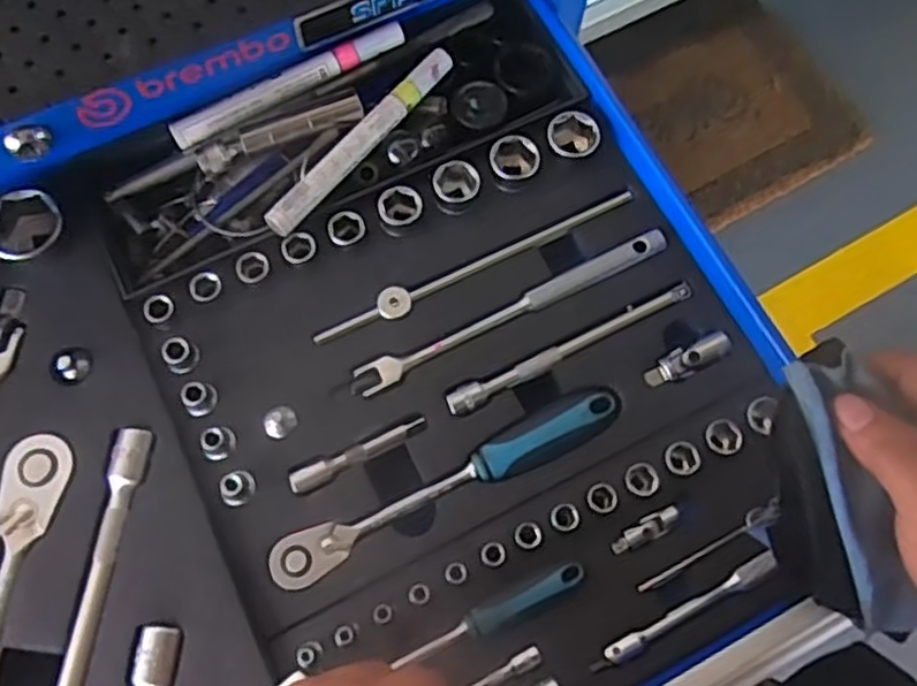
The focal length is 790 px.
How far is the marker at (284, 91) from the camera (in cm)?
44.7
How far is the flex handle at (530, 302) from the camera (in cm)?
42.4
